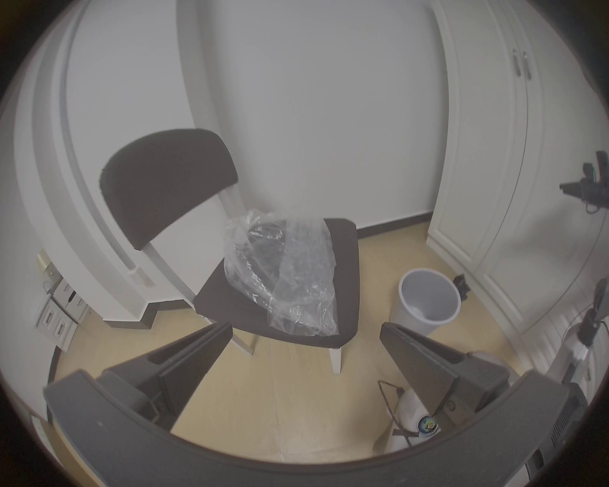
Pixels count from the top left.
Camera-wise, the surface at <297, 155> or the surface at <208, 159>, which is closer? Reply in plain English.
The surface at <208, 159>, it seems.

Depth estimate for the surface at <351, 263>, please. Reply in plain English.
It's 360 mm away.

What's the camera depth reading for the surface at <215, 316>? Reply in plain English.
About 300 mm from the camera.

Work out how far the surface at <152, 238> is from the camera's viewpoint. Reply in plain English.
It's roughly 253 mm from the lens.

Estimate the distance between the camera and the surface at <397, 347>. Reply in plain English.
I'd estimate 72 mm.

